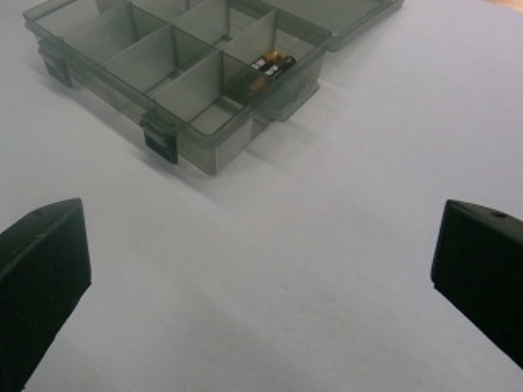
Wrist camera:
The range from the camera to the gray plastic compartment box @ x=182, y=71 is 0.288 metres.
